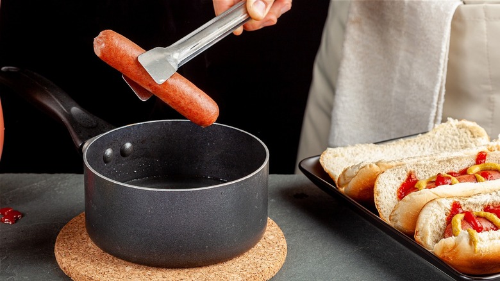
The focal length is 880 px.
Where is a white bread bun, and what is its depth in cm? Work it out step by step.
Position in the image: (390, 154)
Opposite edges: (329, 175), (482, 127)
Size in the image = √((482 − 329)² + (175 − 127)²) = 160 px
True size ≈ 16.4 cm
Distance = focal length × true size / size in the image = 880 × 16.4 / 160 = 90.2 cm
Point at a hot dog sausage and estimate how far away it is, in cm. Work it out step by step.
Position in the image: (164, 91)
Opposite edges: (95, 38), (215, 119)
Size in the image = √((215 − 95)² + (119 − 38)²) = 145 px
True size ≈ 11.3 cm
Distance = focal length × true size / size in the image = 880 × 11.3 / 145 = 68.6 cm
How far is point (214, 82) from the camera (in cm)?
116.7
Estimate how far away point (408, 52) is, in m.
1.063
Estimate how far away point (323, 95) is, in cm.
117.4
